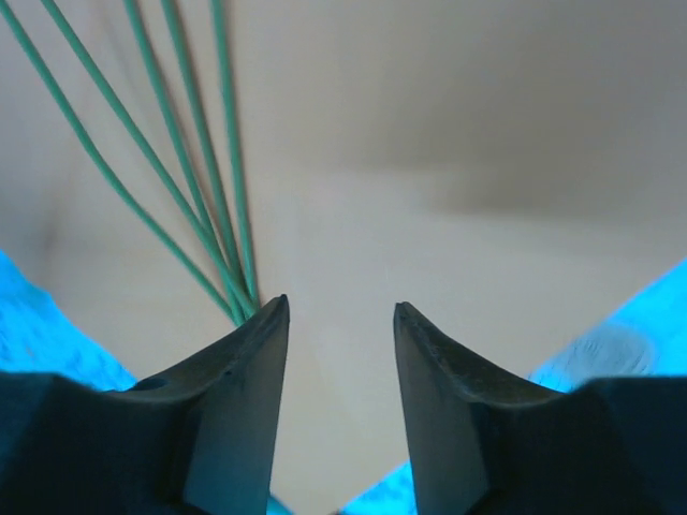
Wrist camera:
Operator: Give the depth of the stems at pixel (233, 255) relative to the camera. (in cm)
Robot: 23.6 centimetres.
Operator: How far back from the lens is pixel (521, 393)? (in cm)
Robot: 7.0 centimetres.
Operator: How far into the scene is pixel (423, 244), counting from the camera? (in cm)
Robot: 18.8 centimetres.
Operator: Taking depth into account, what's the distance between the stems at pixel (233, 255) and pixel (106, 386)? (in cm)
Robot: 22.4 centimetres.
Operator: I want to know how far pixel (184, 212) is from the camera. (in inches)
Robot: 9.4 inches.
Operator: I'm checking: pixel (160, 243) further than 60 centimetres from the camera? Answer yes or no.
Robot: No.
